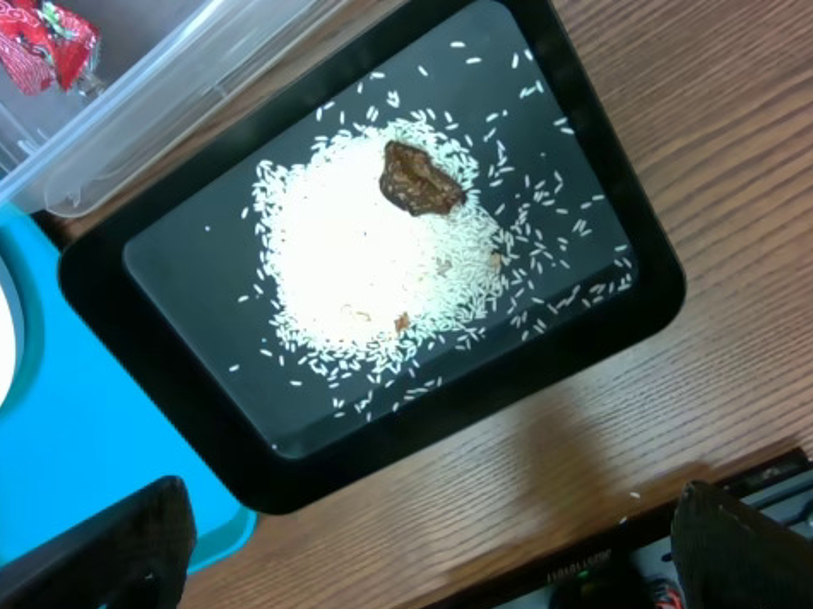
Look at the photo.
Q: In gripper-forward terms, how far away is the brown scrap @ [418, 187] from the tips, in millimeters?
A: 212 mm
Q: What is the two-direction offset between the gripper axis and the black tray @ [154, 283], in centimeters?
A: left by 16.0 cm, down by 4.9 cm
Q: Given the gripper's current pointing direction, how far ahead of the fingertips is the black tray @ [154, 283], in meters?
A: 0.222 m
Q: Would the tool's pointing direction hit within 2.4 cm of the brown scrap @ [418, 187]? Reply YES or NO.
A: YES
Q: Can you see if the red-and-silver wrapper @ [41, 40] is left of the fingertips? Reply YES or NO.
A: YES
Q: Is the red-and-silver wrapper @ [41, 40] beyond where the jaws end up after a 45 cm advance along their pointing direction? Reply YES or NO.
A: NO
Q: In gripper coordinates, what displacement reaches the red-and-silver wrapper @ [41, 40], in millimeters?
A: left by 162 mm, up by 77 mm, forward by 180 mm
